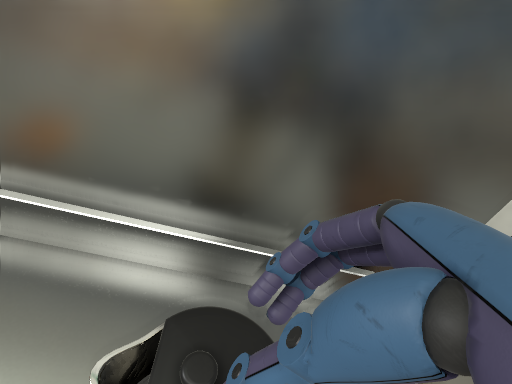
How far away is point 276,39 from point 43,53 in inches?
9.65

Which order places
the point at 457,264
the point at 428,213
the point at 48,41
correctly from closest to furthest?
the point at 457,264 < the point at 428,213 < the point at 48,41

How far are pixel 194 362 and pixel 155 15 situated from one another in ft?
0.997

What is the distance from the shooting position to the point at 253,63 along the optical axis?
0.325 metres

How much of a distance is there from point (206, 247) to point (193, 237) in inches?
1.06

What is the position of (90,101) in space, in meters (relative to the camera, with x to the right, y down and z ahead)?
(-0.192, -0.105, 0.359)

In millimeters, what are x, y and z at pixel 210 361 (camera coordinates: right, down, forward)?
(-30, 110, 201)

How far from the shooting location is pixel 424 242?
93 millimetres

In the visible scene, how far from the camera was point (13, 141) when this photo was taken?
39.7 centimetres

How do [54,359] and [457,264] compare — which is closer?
[457,264]

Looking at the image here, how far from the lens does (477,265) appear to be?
7.4 centimetres

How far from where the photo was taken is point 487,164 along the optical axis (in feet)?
1.287

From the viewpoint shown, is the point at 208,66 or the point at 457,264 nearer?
the point at 457,264

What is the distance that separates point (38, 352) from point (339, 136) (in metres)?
0.454

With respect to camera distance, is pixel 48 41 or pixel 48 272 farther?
pixel 48 272

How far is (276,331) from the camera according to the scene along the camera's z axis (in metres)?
0.491

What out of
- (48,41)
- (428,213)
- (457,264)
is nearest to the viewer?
(457,264)

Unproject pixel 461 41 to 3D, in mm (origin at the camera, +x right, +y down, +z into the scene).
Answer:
(202, -148, 305)

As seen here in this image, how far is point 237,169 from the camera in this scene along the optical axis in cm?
41.2

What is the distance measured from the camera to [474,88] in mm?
333

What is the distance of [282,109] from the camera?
0.356 m

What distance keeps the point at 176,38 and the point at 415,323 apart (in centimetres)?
32.5

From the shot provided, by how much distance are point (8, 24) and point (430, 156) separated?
1.602 ft
